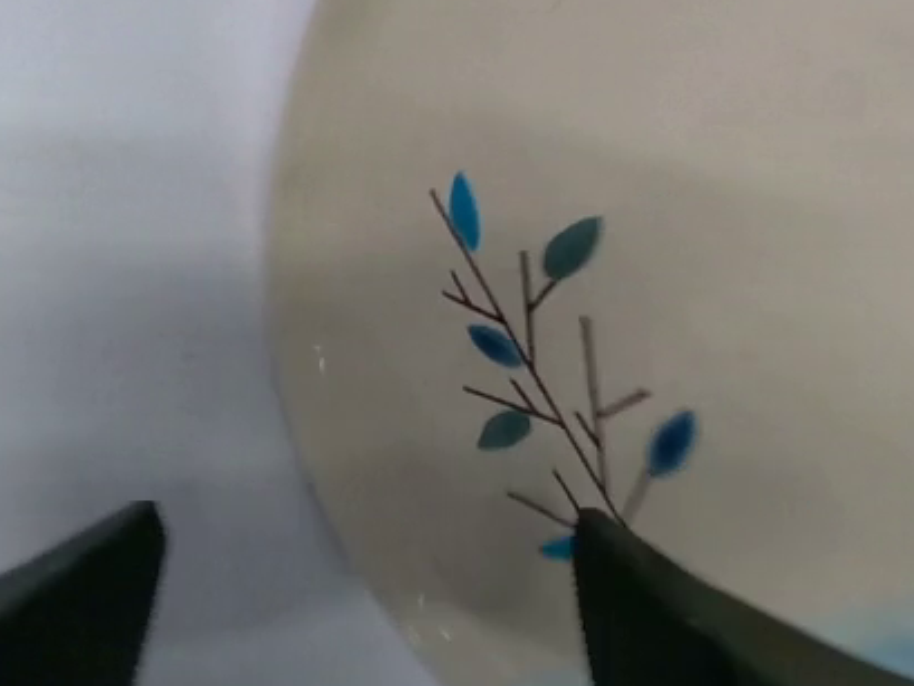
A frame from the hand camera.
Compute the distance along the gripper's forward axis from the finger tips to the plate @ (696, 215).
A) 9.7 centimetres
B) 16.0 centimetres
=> A
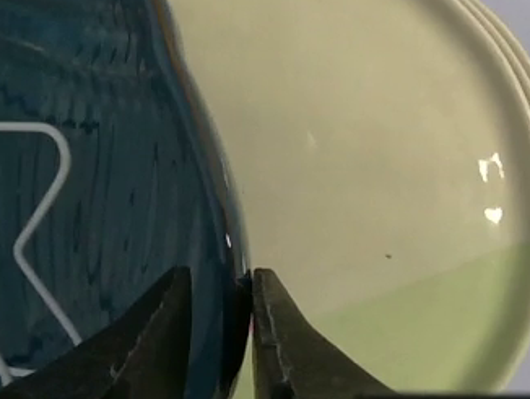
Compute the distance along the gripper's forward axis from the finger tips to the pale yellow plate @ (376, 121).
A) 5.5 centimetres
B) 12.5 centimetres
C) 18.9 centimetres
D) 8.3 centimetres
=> D
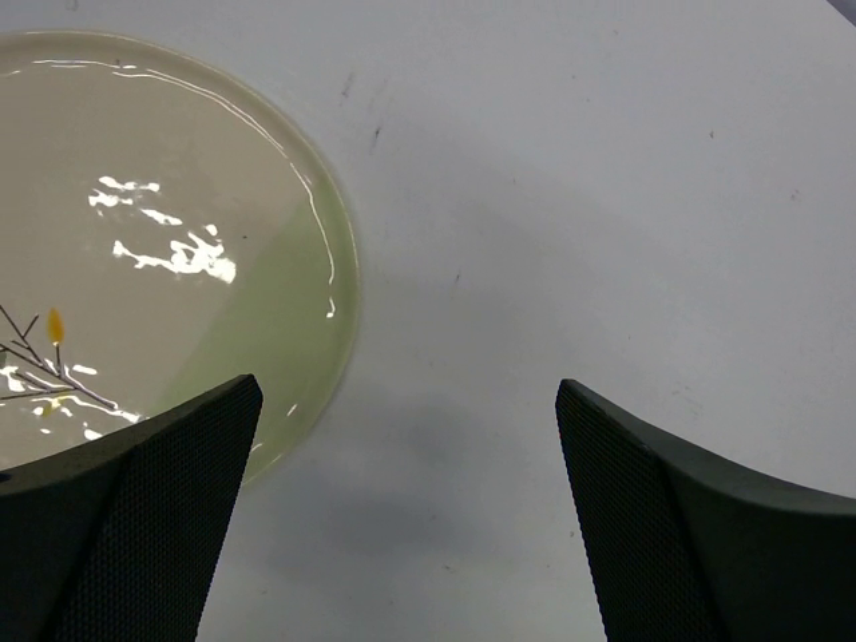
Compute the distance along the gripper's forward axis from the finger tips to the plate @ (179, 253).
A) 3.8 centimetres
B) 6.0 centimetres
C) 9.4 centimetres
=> C
